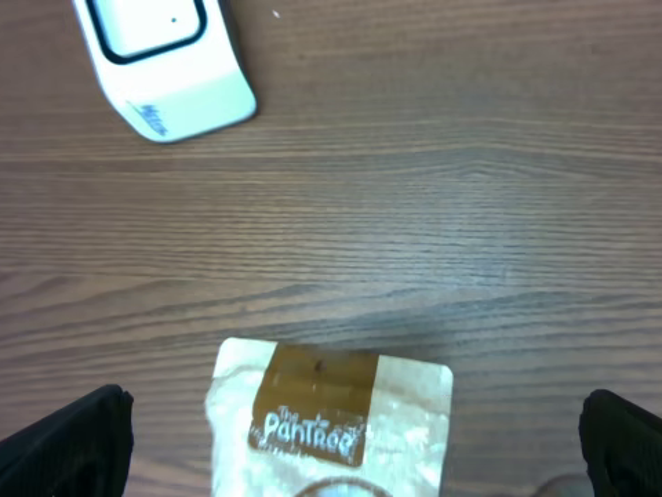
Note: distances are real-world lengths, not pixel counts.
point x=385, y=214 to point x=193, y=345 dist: 0.161m
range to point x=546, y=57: 0.313m
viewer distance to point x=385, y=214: 0.312m
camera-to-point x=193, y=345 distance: 0.318m
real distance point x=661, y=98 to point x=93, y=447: 0.372m
